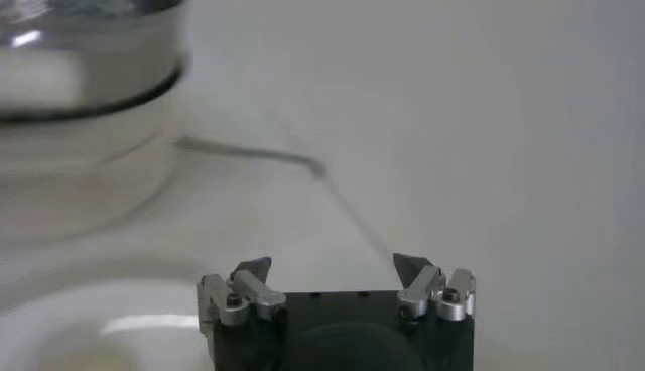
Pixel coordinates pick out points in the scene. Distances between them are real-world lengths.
What's the length of the vector from the point at <393, 169> to the point at <600, 217>? No need to be exact.
23 centimetres

how far is the point at <485, 199> from the point at <557, 103> in real life
No need to be exact.
12 centimetres

In this image, is the point at <160, 24> over 18 centimetres away from the camera?
Yep

From where this photo was taken, how far away is the point at <586, 344>? No need to be exact.
32 centimetres

